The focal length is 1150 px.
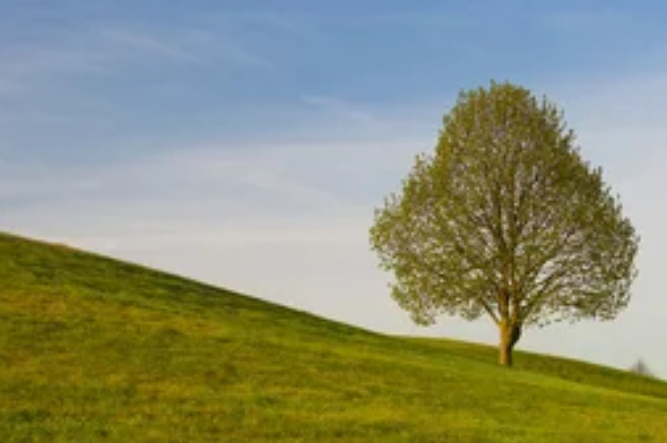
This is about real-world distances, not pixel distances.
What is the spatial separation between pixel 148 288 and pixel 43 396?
96.9ft

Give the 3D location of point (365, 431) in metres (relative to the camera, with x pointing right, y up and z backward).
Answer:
(0.88, -5.81, -32.00)

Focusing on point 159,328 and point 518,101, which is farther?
point 518,101

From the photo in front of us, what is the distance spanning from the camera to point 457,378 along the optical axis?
47.5m

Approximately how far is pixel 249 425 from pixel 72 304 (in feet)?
66.3

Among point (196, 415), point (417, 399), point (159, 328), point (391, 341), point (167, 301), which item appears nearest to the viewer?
point (196, 415)

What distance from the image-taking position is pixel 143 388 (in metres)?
35.3

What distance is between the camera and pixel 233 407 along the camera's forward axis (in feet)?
111

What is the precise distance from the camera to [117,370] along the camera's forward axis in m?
37.7

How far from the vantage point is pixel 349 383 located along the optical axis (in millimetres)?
41047

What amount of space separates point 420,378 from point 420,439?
1395cm

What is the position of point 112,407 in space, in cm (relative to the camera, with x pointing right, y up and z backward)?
(-622, -522, -3243)

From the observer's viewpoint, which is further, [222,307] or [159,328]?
[222,307]

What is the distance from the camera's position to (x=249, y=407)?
3421 cm

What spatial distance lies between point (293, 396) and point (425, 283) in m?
36.6

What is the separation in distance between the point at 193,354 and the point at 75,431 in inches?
512

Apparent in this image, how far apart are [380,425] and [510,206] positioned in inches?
1572

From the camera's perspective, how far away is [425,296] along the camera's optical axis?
72.9m

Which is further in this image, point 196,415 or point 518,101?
point 518,101

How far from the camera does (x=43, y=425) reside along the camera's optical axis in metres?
29.7

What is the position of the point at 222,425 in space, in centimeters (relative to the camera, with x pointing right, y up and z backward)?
(-300, -555, -3135)

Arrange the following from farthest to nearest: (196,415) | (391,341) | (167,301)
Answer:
(391,341)
(167,301)
(196,415)

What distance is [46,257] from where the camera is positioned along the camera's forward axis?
211 ft
